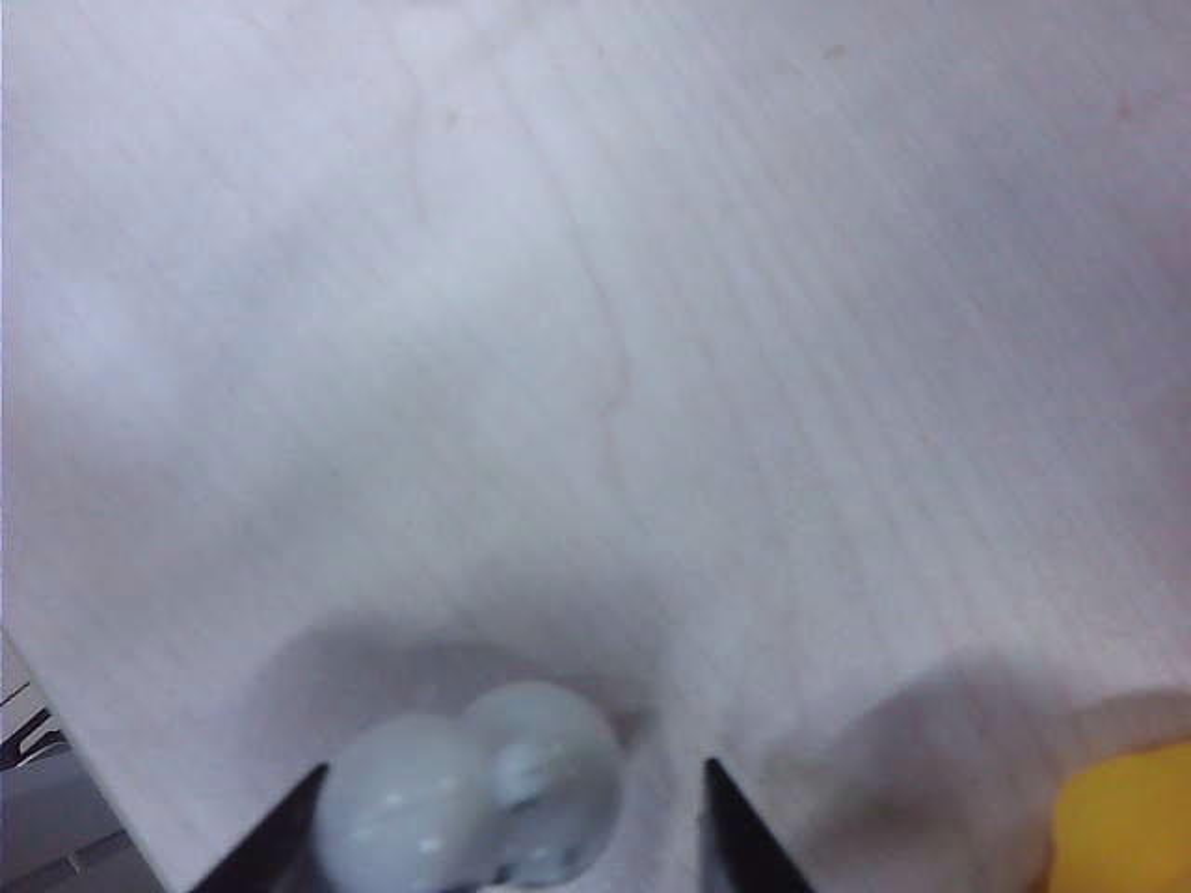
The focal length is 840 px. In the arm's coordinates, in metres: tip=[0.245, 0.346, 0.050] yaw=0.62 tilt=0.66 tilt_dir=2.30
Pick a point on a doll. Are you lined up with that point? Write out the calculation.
Doll: at (475, 802)
Spot straight below the gripper: (527, 773)
Gap right in the image ≈ -0.003 m
Gap up in the image ≈ -0.001 m
Image right, in the arm's axes = (cos(yaw), sin(yaw)) = (cos(0.62), sin(0.62)) = (0.814, 0.581)
Image up, in the arm's axes = (-sin(yaw), cos(yaw)) = (-0.581, 0.814)
Move = gap right × image right + gap up × image up = -0.003 × (0.814, 0.581) + (-0.001) × (-0.581, 0.814) = (-0.002, -0.003) m
Goal = tip + move = (0.245, 0.346) + (-0.002, -0.003) = (0.243, 0.343) m
Distance to move = √((-0.002)² + (-0.003)²) = 0.004 m
Lined up (within 0.02 m)? 0.004 < 0.02, so yes
